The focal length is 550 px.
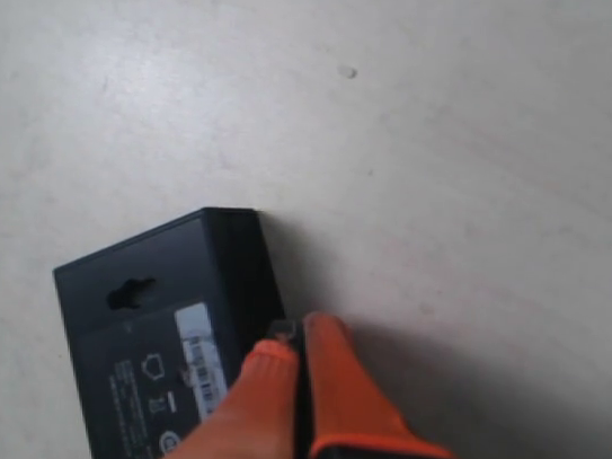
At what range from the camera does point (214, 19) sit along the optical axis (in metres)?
0.15

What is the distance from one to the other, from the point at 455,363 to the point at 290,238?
5.0 centimetres

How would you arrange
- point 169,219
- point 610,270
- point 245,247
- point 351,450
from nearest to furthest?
point 351,450 < point 610,270 < point 245,247 < point 169,219

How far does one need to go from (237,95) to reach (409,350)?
79 millimetres

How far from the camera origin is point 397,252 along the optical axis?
0.13m

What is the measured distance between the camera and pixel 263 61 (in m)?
0.14

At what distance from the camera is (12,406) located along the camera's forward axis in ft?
0.62

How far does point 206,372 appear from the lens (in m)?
0.12

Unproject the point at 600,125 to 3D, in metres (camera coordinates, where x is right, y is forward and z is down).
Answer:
(0.059, 0.112, -0.021)

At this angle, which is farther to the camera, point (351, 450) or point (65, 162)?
point (65, 162)

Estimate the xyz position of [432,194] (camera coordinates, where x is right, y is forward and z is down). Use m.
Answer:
(0.029, 0.127, -0.008)

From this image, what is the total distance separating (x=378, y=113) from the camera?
13.2 centimetres

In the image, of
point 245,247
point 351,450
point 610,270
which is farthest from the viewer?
point 245,247

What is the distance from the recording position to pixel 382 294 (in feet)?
0.43

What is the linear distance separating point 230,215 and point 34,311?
0.09 m

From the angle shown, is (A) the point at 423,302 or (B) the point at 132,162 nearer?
(A) the point at 423,302

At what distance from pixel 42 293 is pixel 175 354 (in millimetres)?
79

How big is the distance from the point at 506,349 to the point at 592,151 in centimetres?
4.5

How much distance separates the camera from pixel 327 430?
7.6cm

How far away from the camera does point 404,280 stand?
0.13 meters

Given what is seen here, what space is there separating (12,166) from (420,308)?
0.14 metres

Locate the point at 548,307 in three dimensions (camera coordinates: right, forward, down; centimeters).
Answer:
(5.0, 11.7, 1.6)
